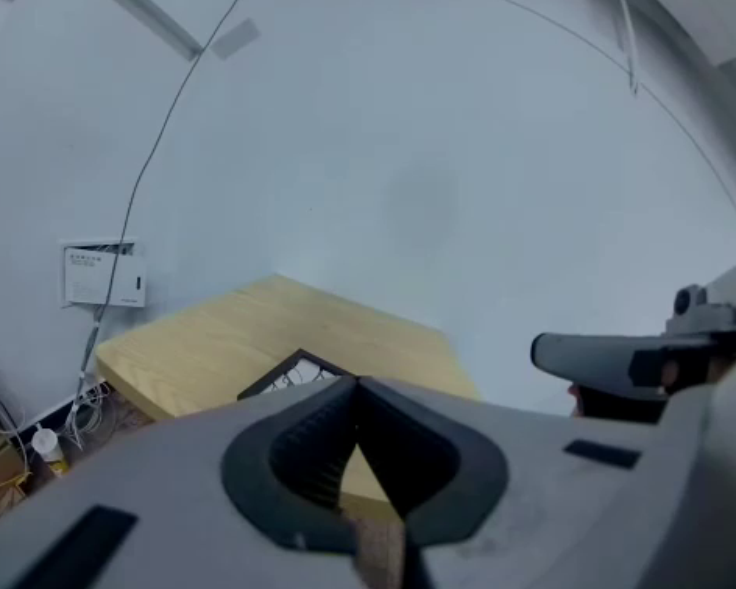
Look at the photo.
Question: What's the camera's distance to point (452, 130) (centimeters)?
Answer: 61.1 cm

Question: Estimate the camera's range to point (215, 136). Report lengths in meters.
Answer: 0.628 m

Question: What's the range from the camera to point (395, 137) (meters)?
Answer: 0.627 m

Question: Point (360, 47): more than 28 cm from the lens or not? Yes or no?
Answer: yes

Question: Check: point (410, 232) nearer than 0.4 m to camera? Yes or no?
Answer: no

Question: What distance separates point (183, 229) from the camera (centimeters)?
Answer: 72.5 cm

